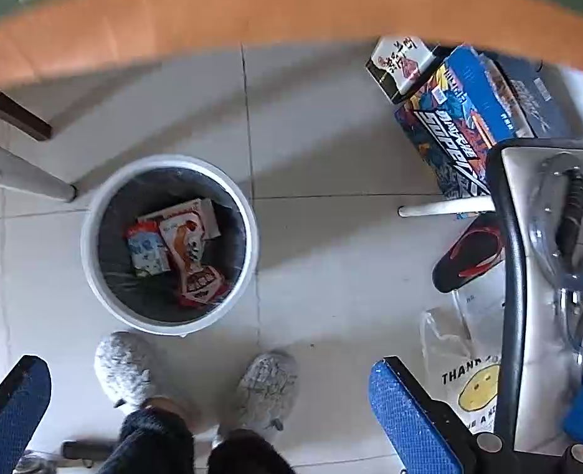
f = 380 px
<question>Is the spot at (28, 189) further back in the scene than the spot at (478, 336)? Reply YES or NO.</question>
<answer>NO</answer>
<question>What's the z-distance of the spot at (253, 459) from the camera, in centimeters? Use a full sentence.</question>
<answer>The distance from the camera to the spot at (253, 459) is 52.8 cm.</answer>
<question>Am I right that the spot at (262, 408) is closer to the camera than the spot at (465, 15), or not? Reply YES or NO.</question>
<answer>NO</answer>
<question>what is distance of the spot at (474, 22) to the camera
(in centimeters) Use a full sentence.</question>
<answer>Measured from the camera, the spot at (474, 22) is 14.2 cm away.</answer>
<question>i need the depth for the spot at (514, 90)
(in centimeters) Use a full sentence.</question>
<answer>Relative to the camera, the spot at (514, 90) sits at a depth of 50.9 cm.</answer>
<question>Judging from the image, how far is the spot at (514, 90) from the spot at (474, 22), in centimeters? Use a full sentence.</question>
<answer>The actual distance between the spot at (514, 90) and the spot at (474, 22) is close to 48.1 cm.</answer>
